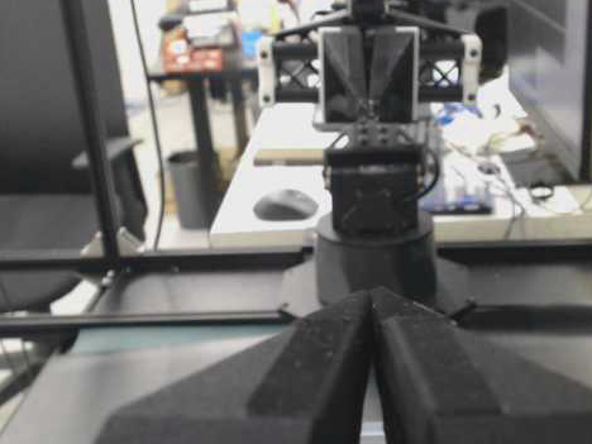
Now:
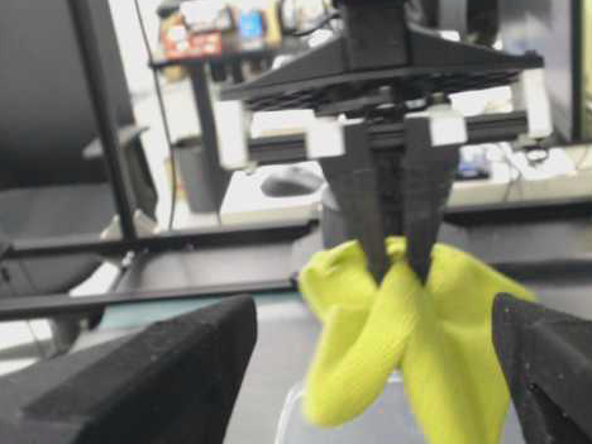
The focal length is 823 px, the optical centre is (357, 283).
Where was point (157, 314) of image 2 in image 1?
[135, 340]
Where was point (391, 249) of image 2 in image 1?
moved
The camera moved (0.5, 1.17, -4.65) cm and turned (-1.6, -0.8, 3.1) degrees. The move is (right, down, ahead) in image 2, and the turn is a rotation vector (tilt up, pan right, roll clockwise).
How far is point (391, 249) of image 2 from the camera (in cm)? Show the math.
In image 1: it moved, so can't triangulate
Depth ≈ 34.6 cm
